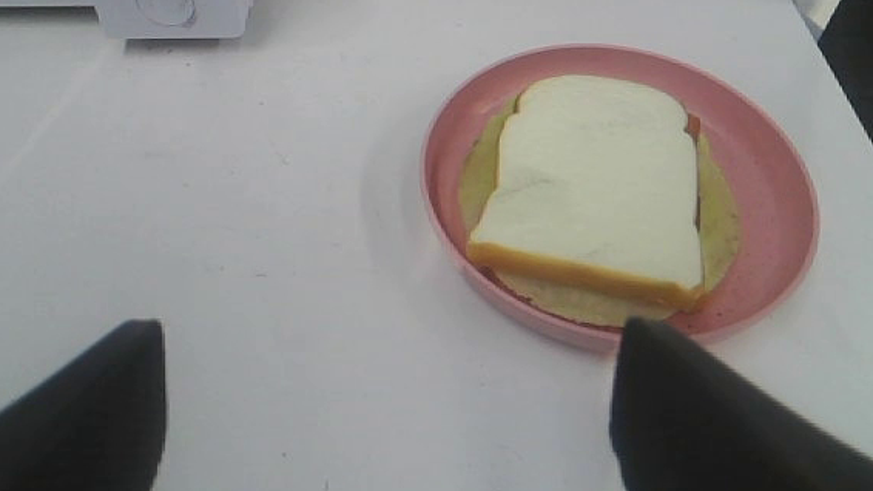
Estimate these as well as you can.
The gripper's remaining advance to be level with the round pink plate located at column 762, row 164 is 31.2 centimetres.
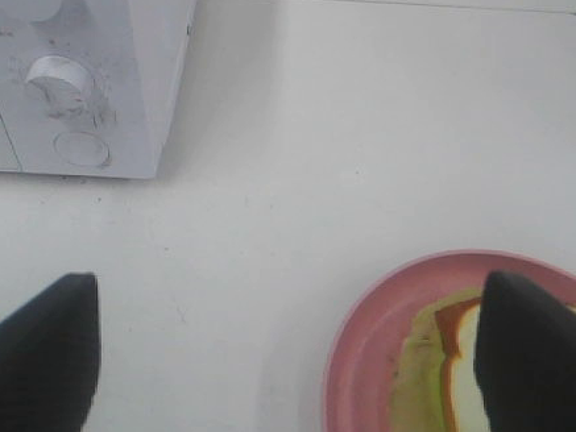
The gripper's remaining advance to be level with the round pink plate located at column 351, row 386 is 20.7 centimetres.
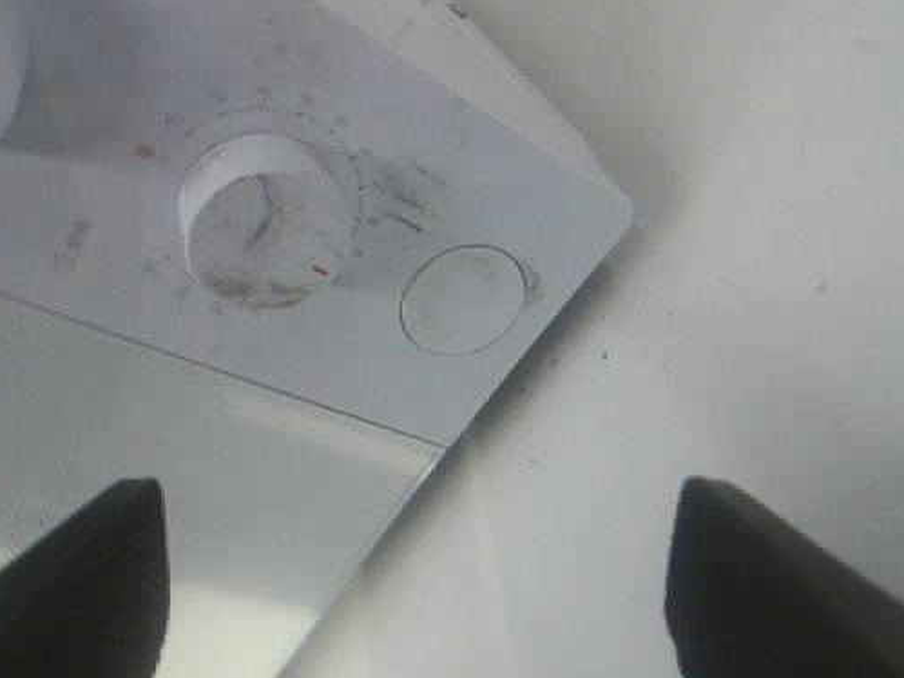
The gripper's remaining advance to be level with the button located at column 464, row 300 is 12.7 centimetres.
